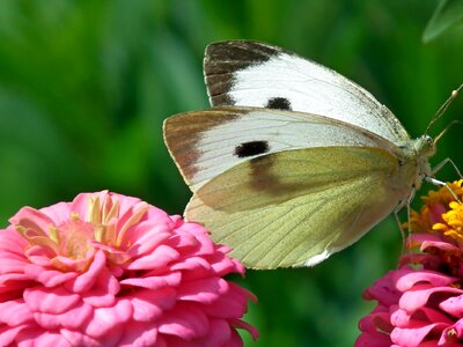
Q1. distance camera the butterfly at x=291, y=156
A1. 9.5 inches

